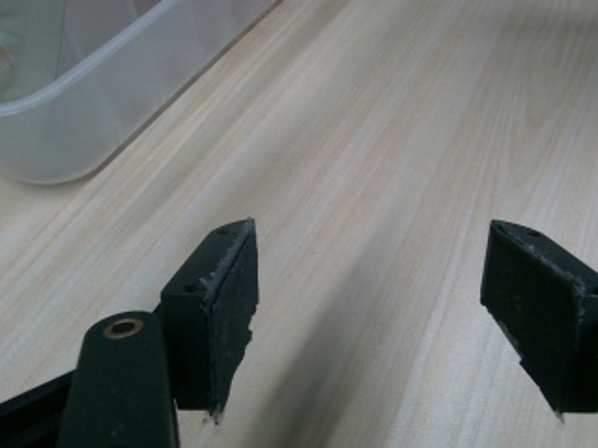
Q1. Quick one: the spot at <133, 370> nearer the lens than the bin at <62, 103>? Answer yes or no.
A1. Yes

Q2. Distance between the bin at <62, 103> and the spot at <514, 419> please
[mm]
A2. About 184 millimetres

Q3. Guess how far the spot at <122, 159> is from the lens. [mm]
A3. About 174 millimetres

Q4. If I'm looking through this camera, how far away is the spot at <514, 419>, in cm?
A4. About 13.8 centimetres

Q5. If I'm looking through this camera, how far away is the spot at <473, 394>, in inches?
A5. About 5.6 inches

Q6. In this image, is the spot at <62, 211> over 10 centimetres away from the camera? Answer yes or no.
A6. Yes

